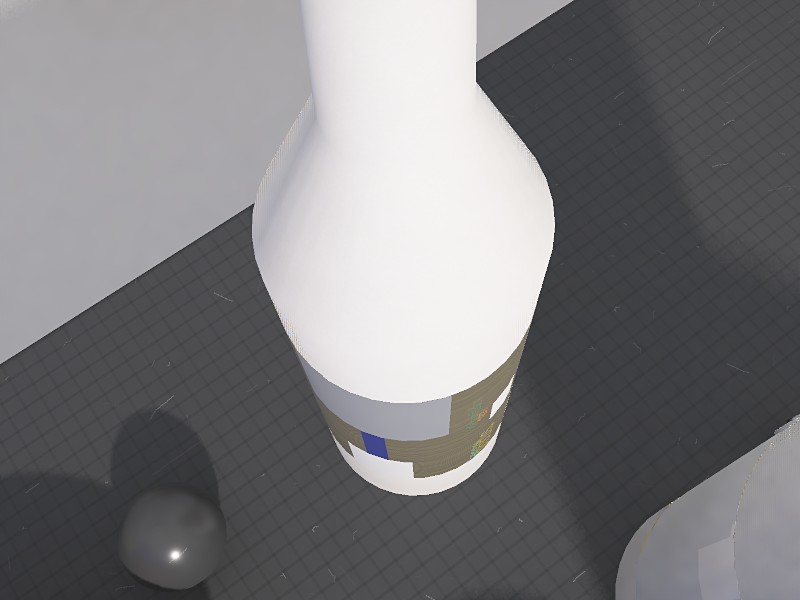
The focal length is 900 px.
The picture puts point (x=358, y=141) at a depth of 16.5 cm.
Of point (x=564, y=570) and point (x=382, y=349), the one with the larger depth is point (x=564, y=570).
Point (x=350, y=457) sits 35.8 cm from the camera.
